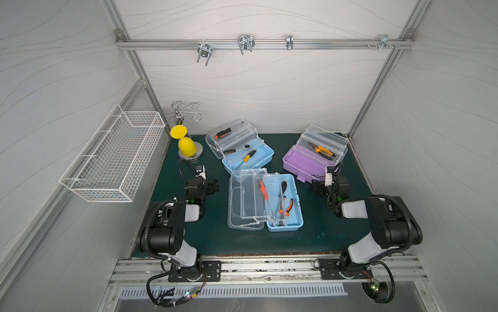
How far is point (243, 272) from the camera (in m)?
0.76
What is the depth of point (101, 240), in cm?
68.2
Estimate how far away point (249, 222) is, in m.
0.78
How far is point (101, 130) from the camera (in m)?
0.70
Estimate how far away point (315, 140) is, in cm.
108.6
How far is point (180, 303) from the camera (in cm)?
66.4
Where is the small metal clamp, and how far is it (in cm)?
(289, 44), 79.7 cm
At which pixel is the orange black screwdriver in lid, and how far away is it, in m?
(222, 134), 1.035 m
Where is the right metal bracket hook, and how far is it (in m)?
(384, 41), 0.785 m
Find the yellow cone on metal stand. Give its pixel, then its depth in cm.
(189, 150), 97.1 cm
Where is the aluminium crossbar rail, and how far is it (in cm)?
(121, 43), 77.8 cm
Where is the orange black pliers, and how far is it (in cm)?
(323, 152), 105.8 cm
